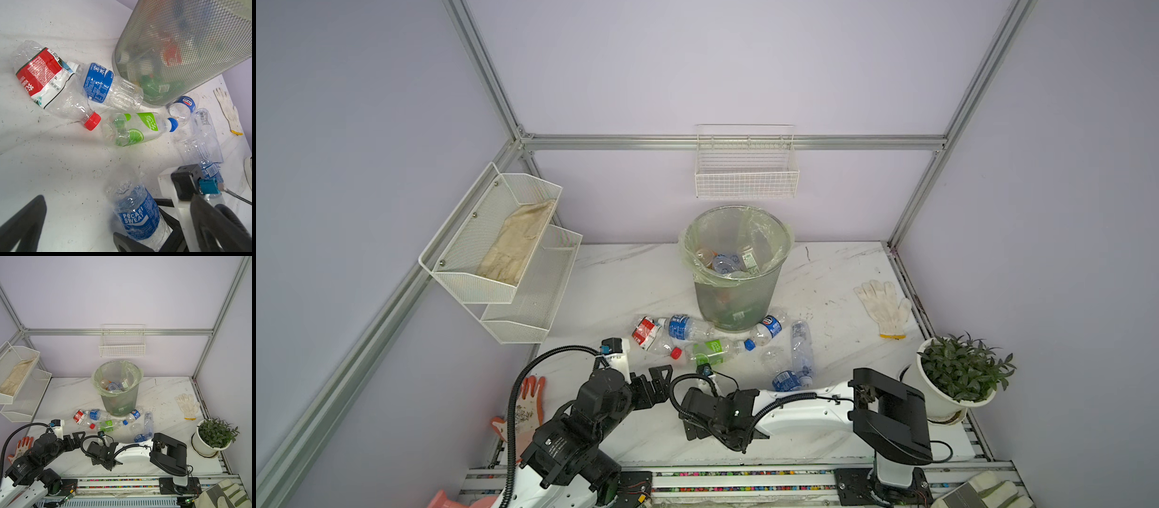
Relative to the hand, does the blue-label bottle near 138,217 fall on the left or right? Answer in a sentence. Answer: Compared with the jaws, the blue-label bottle near 138,217 is off to the right.
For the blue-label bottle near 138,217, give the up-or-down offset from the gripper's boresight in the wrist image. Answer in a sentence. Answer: To line the gripper up with the blue-label bottle near 138,217 in its own frame, it must move 126 millimeters down.
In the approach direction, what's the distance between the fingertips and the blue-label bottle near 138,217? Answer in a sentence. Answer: Depth-wise, along the approach, the blue-label bottle near 138,217 lies in front of the fingers by 70 millimeters.
